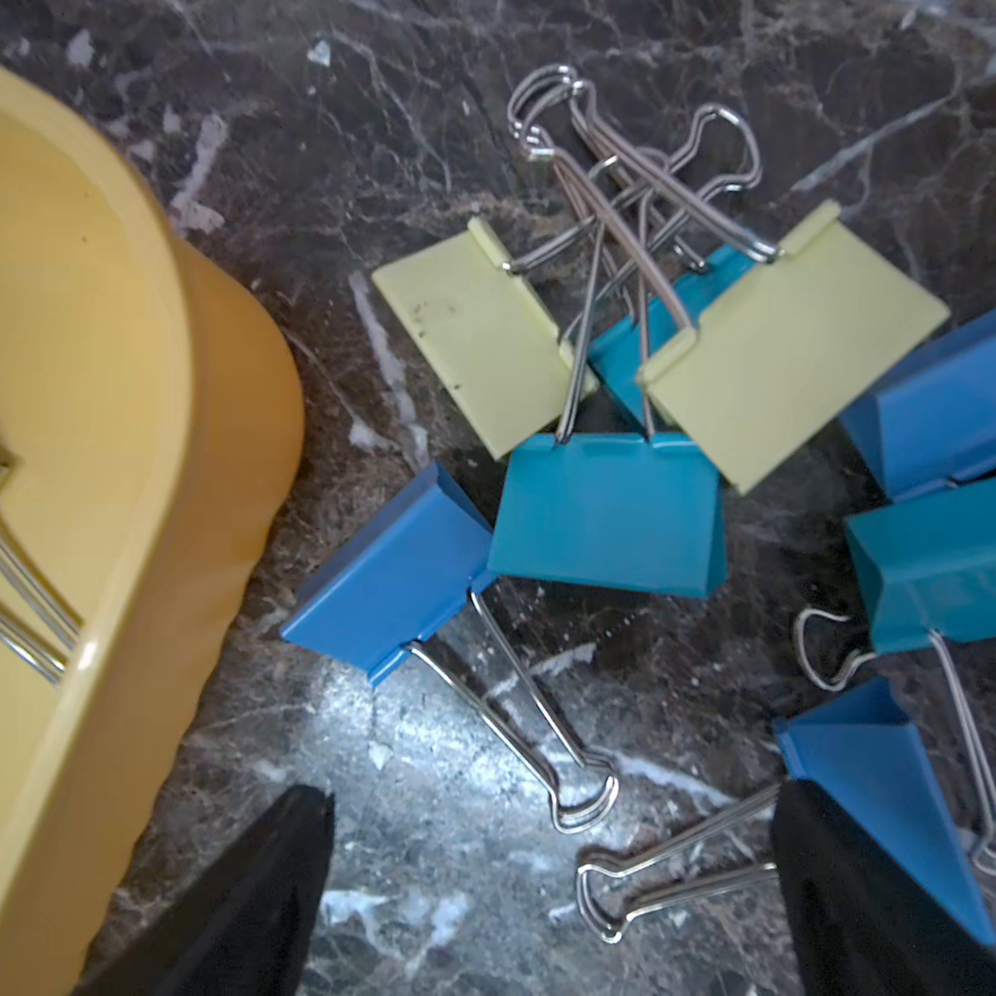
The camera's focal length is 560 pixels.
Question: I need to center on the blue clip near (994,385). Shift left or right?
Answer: Right, as far as I can tell.

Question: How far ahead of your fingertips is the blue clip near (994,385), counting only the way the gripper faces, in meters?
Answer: Approximately 0.060 meters.

